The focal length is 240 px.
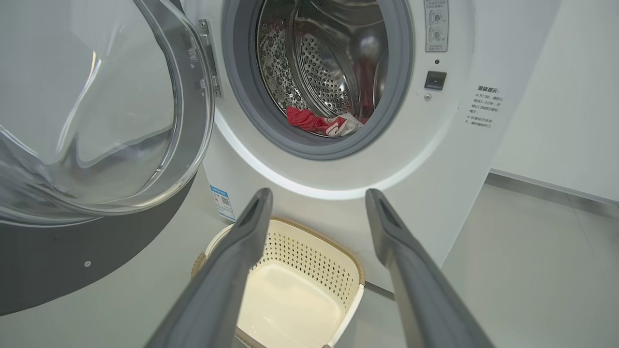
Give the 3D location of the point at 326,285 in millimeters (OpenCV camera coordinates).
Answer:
(40, 204, 519)

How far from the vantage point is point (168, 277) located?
0.564 metres

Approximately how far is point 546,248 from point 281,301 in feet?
2.457

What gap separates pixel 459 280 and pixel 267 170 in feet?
1.726

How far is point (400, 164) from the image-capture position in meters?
0.358

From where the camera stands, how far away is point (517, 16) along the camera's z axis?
0.707ft

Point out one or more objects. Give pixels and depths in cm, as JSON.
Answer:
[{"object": "basket", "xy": [339, 290], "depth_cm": 49.9}]

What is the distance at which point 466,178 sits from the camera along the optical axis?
311mm

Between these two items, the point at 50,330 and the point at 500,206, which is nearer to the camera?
the point at 50,330

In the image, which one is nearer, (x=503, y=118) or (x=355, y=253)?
(x=503, y=118)

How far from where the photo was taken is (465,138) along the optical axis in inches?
11.33

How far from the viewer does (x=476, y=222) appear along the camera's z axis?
734 millimetres

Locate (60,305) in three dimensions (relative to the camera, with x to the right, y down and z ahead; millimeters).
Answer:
(-546, 250, 493)

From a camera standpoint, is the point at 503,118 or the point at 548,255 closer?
the point at 503,118

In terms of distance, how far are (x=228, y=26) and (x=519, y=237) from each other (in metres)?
0.905

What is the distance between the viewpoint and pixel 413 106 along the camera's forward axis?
314 millimetres

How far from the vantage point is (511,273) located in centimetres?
57.8

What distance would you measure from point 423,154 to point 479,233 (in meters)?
0.536
